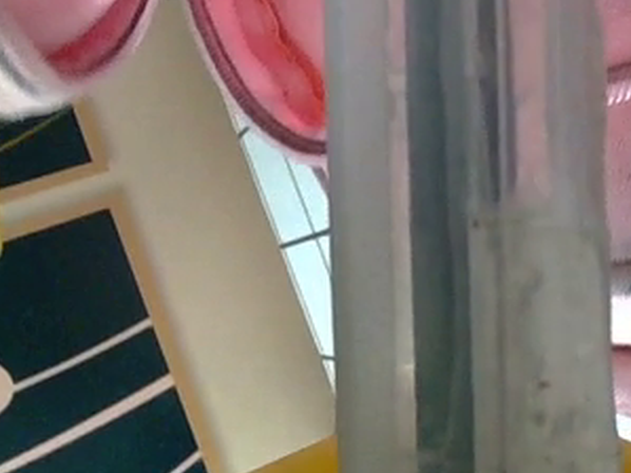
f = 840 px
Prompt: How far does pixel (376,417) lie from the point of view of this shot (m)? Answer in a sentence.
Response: Pixel (376,417) appears at a camera distance of 0.062 metres.

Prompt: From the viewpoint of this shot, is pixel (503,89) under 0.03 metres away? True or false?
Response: False

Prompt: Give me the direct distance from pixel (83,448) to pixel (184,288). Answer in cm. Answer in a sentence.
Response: Measured point to point, pixel (83,448) and pixel (184,288) are 15.5 centimetres apart.

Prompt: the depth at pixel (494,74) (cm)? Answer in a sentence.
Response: Measured from the camera, pixel (494,74) is 6.1 centimetres away.

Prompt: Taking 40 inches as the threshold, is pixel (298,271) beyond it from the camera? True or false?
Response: False

